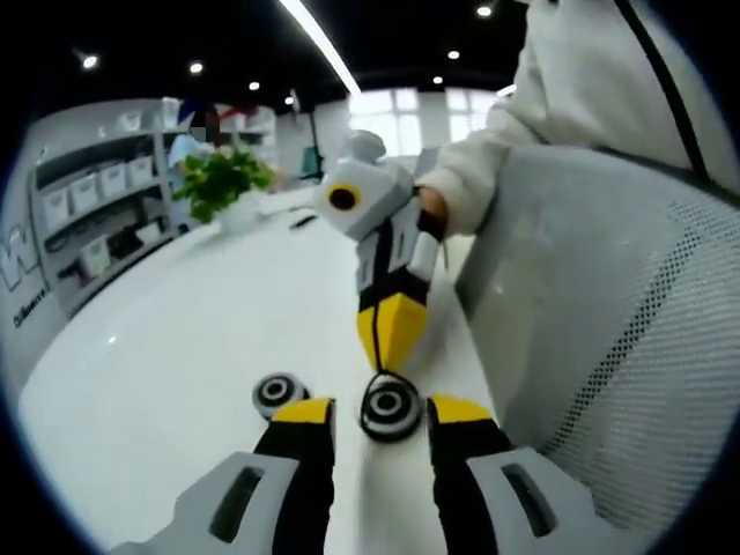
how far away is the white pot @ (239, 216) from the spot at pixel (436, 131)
Somewhere around 180 in.

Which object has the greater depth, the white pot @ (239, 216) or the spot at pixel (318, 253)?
The white pot @ (239, 216) is further away.

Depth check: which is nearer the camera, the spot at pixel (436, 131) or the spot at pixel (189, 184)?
The spot at pixel (189, 184) sits closer.

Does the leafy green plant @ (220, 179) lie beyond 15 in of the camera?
Yes.

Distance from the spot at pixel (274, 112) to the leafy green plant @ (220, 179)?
About 178 in, straight-line.

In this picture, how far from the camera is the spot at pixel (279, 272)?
Depth: 15 in.

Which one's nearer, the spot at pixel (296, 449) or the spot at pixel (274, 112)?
The spot at pixel (296, 449) is in front.

